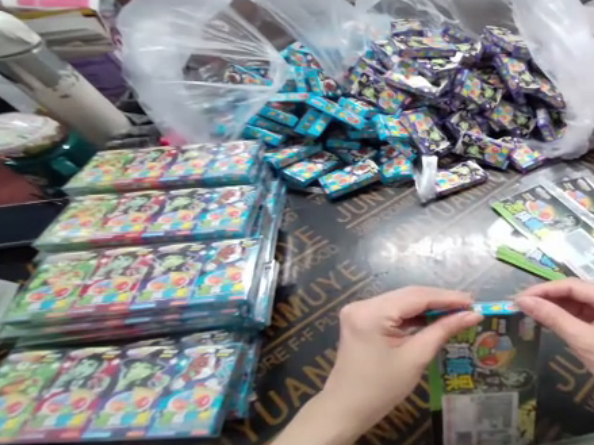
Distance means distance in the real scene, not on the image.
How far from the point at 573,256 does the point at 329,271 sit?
0.956 feet

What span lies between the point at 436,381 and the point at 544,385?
141 millimetres

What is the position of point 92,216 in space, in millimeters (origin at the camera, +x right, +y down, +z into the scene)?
(-190, -14, 546)

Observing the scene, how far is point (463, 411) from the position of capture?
343mm

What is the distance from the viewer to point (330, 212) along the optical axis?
60.0 cm

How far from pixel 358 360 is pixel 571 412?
26.2 cm

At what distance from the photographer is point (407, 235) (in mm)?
535

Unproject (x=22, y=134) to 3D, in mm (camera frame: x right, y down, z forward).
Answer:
(-292, -140, 631)

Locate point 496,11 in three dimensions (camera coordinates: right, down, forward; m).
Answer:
(0.350, -0.530, 0.683)

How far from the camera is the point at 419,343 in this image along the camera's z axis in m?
0.28

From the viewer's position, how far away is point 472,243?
1.632ft

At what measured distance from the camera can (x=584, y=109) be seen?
457 millimetres

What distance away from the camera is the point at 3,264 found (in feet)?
2.29

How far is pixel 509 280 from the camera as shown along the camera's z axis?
46.0 centimetres

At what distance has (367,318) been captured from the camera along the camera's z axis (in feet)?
0.91
